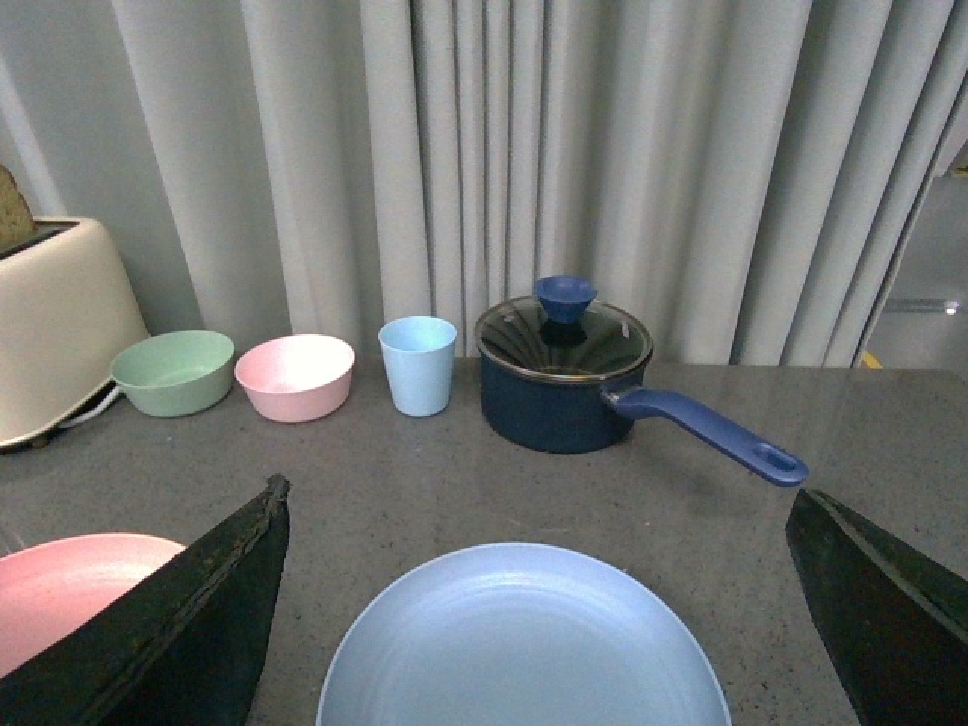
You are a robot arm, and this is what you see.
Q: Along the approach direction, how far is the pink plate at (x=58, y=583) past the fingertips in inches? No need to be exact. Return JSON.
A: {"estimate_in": 8}
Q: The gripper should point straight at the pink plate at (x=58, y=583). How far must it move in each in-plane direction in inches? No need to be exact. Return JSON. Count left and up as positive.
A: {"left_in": 11, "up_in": -10}
